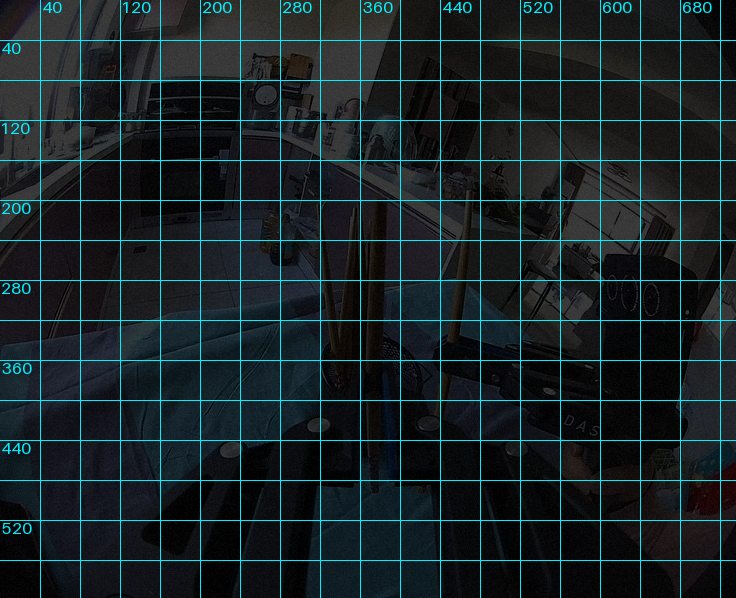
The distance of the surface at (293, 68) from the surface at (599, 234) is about 19 feet.
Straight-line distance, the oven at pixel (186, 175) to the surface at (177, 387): 7 feet.
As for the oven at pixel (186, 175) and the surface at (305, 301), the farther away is the oven at pixel (186, 175).
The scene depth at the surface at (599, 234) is 14 feet.
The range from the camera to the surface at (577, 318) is 10 feet.
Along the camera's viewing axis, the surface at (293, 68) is 6 feet out.
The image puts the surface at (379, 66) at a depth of 4 feet.
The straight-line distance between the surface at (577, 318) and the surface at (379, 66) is 12 feet.
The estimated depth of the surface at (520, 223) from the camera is 4 feet.
